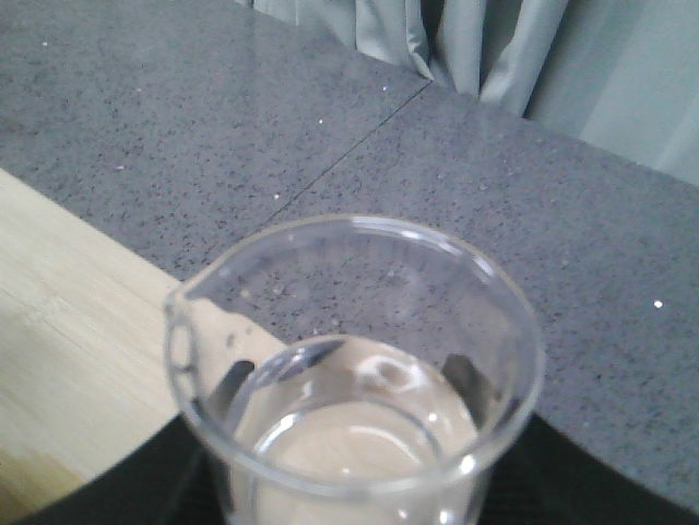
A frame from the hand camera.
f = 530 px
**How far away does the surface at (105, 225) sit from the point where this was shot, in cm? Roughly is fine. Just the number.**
28

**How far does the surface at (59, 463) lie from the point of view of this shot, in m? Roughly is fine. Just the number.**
0.18

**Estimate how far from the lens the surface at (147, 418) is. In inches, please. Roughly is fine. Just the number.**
8

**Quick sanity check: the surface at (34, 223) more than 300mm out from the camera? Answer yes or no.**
No

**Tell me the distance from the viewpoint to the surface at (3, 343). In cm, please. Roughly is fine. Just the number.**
20

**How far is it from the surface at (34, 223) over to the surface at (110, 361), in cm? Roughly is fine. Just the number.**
9

